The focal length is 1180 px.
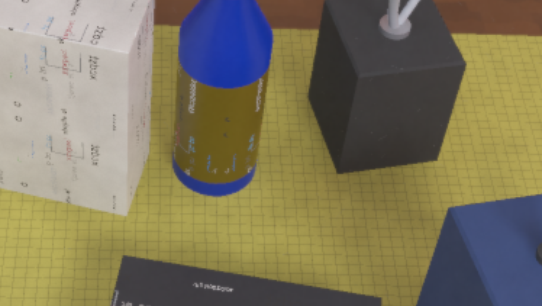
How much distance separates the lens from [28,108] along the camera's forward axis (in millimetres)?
799

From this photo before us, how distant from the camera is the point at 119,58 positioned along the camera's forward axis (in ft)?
2.449

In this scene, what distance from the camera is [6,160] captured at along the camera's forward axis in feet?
2.778

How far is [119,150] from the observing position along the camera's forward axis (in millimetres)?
813

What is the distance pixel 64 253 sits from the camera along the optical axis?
33.13 inches
